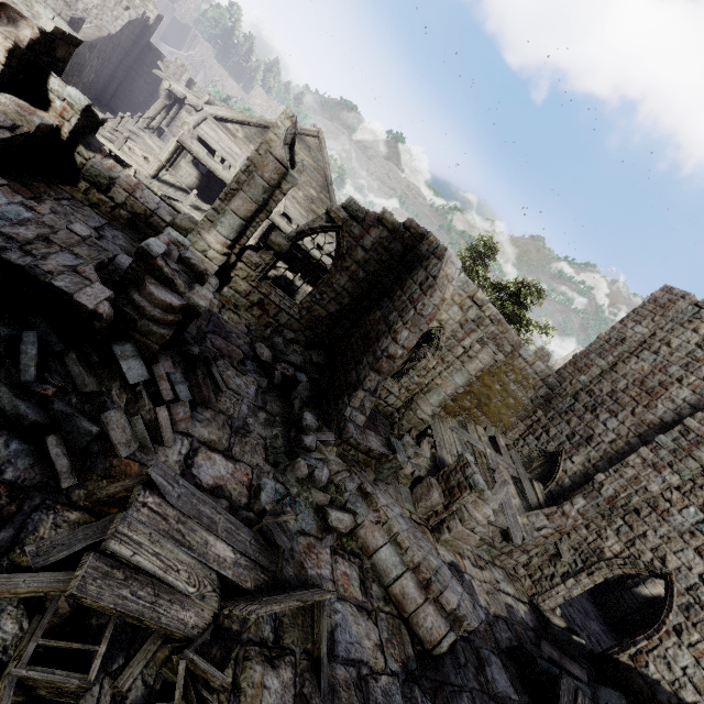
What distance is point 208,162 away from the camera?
1453cm

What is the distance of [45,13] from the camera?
830cm

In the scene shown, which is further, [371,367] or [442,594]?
[371,367]

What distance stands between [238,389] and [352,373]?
10.8 ft

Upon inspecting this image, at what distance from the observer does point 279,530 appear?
18.5 ft

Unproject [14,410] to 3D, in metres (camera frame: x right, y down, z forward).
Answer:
(-4.18, 0.73, 4.36)

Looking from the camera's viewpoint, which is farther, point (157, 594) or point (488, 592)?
point (488, 592)

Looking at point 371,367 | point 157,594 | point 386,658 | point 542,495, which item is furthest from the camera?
point 542,495

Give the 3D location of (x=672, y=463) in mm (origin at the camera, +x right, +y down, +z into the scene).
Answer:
(10440, 3635, 11461)

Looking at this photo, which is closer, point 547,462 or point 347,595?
point 347,595

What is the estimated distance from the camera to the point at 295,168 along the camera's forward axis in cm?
1071

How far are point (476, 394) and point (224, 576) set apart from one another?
1274 cm

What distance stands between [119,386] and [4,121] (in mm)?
6802

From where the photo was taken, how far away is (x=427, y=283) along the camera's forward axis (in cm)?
1012

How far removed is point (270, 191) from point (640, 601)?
23945 mm

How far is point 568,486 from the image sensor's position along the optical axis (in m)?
13.7

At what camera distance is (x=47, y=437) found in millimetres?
4414

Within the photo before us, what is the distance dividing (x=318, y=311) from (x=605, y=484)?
38.6 ft

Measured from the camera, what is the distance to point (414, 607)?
687 cm

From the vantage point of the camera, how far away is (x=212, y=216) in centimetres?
1009

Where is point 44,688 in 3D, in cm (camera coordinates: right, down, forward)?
(-253, 276, 289)

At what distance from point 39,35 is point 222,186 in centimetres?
944

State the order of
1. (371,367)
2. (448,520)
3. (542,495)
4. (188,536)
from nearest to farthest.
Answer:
(188,536) → (371,367) → (448,520) → (542,495)
